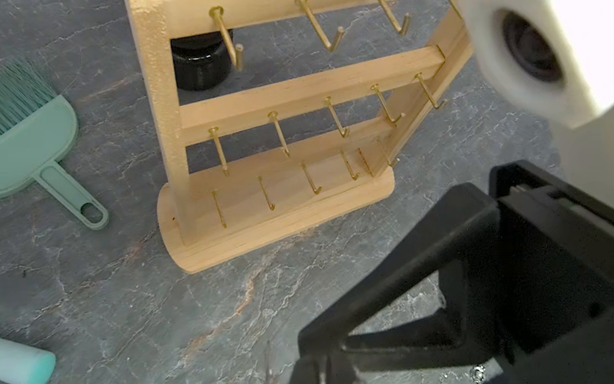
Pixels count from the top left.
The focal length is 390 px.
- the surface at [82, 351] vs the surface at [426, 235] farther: the surface at [82, 351]
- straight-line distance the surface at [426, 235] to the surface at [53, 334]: 340 millimetres
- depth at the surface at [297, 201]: 380 millimetres
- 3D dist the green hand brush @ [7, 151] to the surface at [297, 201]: 282 millimetres
